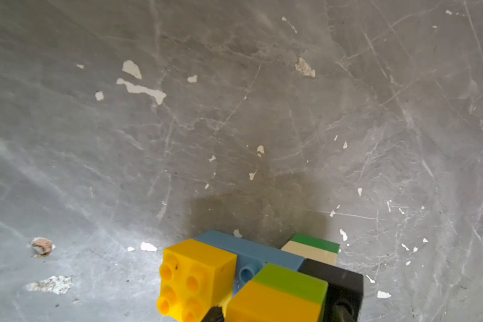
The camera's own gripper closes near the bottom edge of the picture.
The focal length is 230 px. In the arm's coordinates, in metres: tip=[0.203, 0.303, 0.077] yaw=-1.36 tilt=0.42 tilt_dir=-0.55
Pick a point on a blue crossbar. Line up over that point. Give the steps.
Blue crossbar: at (251, 255)
Spot straight below the gripper: (276, 318)
Offset right in the picture ≈ -0.005 m
Offset up in the picture ≈ 0.012 m
Picture right, in the arm's axes = (cos(yaw), sin(yaw)) = (cos(-1.36), sin(-1.36)) = (0.209, -0.978)
Picture up, in the arm's axes = (-sin(yaw), cos(yaw)) = (0.978, 0.209)
Move = offset right × picture right + offset up × picture up = -0.005 × (0.209, -0.978) + 0.012 × (0.978, 0.209) = (0.011, 0.007) m
Target = tip + move = (0.203, 0.303) + (0.011, 0.007) = (0.214, 0.310) m
Distance to move = √(0.011² + 0.007²) = 0.013 m
Lined up already (within 0.02 m)? 0.013 < 0.02, so yes
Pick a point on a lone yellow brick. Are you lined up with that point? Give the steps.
Lone yellow brick: at (196, 276)
Spot straight below the gripper: (276, 318)
Offset right in the picture ≈ -0.032 m
Offset up in the picture ≈ 0.009 m
Picture right, in the arm's axes = (cos(yaw), sin(yaw)) = (cos(-1.36), sin(-1.36)) = (0.209, -0.978)
Picture up, in the arm's axes = (-sin(yaw), cos(yaw)) = (0.978, 0.209)
Move = offset right × picture right + offset up × picture up = -0.032 × (0.209, -0.978) + 0.009 × (0.978, 0.209) = (0.002, 0.033) m
Target = tip + move = (0.203, 0.303) + (0.002, 0.033) = (0.205, 0.336) m
Distance to move = √(0.002² + 0.033²) = 0.033 m
Lined up (within 0.02 m)? 0.033 ≥ 0.02, so no
